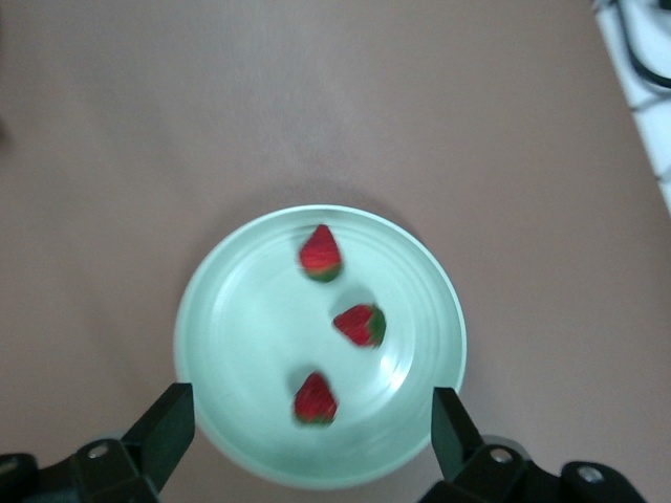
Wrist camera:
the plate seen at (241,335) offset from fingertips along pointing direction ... 5 inches
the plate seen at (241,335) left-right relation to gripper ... left
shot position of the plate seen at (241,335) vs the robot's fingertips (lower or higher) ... higher
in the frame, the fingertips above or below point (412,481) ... above
